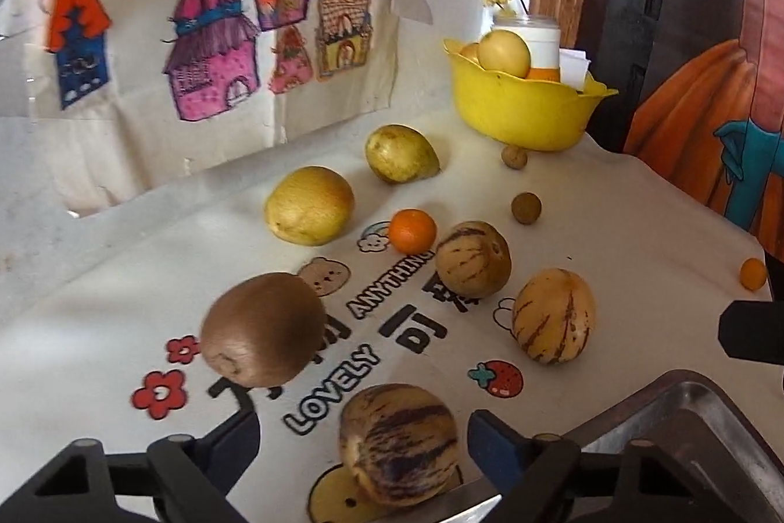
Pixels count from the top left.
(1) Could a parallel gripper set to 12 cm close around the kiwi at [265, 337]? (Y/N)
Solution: Y.
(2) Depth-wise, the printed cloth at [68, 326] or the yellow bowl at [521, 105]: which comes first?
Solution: The printed cloth.
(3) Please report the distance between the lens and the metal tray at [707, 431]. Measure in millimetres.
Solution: 196 mm.
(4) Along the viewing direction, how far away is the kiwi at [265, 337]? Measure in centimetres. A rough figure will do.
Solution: 19 cm.
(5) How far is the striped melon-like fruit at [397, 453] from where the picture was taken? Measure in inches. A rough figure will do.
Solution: 6 in.
